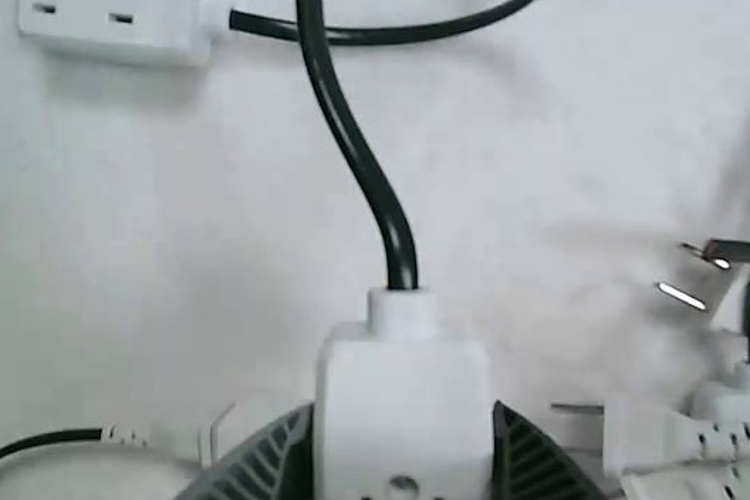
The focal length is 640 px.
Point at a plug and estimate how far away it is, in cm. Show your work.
Location: (135, 16)
Endpoints: (19, 16), (227, 16)
Size in the image = 227 - 19 = 208 px
Physical size: about 5.1 cm
Distance = focal length * physical size / size in the image = 640 * 5.1 / 208 = 15.7 cm
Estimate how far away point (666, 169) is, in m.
0.159
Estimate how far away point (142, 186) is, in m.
0.176
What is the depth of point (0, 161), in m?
0.177
